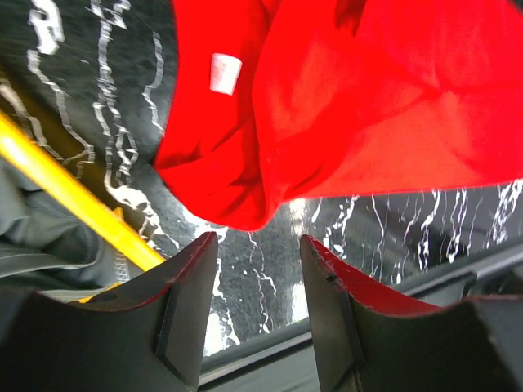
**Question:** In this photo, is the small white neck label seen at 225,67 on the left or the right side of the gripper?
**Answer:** Left

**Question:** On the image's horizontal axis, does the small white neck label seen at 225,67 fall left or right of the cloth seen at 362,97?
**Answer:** Left

